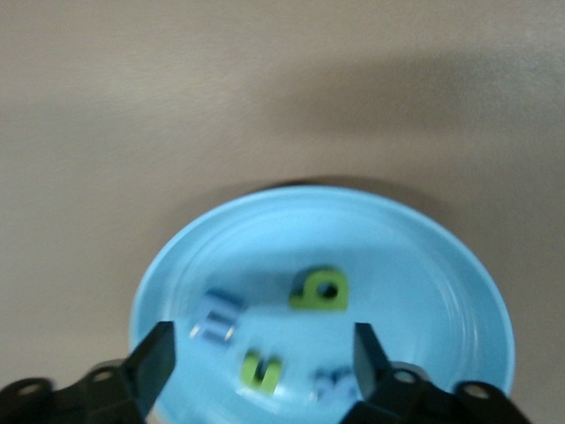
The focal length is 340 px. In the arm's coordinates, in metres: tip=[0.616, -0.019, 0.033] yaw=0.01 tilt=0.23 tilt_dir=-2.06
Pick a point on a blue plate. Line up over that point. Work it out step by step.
Blue plate: pixel (430, 300)
Where the gripper would land: (273, 307)
Offset right in the picture: about 0.085 m
Offset up in the picture: about 0.009 m
Picture right, in the arm's axes = (cos(yaw), sin(yaw)) = (cos(0.01), sin(0.01)) = (1.000, 0.010)
Picture up, in the arm's axes = (-sin(yaw), cos(yaw)) = (-0.010, 1.000)
Move = offset right * picture right + offset up * picture up = 0.085 * (1.000, 0.010) + 0.009 * (-0.010, 1.000) = (0.085, 0.010) m
Target = tip + move = (0.616, -0.019) + (0.085, 0.010) = (0.701, -0.009) m
Length of the move = sqrt(0.085^2 + 0.010^2) = 0.086 m
Lined up before moving (within 0.02 m)? 0.086 >= 0.02, so no
